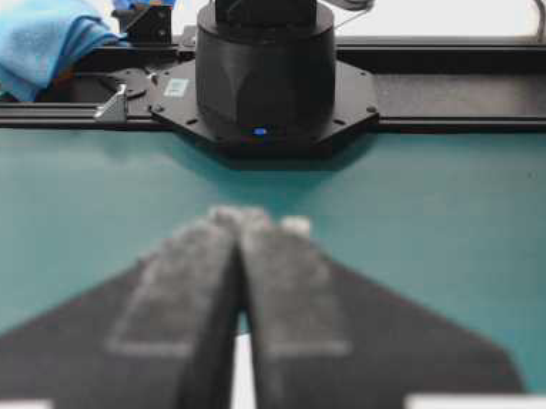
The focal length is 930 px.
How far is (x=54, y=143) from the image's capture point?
791 millimetres

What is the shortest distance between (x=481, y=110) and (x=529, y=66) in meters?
0.107

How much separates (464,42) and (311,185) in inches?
11.05

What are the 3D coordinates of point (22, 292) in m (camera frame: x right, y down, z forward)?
(-0.168, 0.059, 0.617)

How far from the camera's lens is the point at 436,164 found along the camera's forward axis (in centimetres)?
76.6

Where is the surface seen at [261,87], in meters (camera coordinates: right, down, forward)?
(-0.009, -0.090, 0.710)

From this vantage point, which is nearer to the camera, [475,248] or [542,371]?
[542,371]

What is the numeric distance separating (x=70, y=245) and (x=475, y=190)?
0.315m

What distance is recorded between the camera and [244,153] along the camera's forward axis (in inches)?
29.22

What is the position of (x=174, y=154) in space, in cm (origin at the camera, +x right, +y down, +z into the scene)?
(-8.2, -4.2, 77.6)

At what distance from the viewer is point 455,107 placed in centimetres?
84.1

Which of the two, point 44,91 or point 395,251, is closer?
point 395,251

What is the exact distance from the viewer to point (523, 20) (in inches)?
43.83

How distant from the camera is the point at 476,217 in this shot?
699 millimetres

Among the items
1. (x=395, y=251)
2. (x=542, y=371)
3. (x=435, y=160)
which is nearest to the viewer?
(x=542, y=371)

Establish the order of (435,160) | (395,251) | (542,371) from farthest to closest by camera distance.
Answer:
(435,160) > (395,251) > (542,371)

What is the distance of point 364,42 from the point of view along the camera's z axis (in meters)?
0.914

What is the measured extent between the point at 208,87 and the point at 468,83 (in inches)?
10.95

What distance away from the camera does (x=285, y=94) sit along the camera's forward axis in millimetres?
716

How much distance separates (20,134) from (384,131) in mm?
317

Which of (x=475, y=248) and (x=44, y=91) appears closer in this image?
(x=475, y=248)

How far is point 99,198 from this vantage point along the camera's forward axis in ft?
2.345

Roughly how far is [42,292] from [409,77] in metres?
0.438
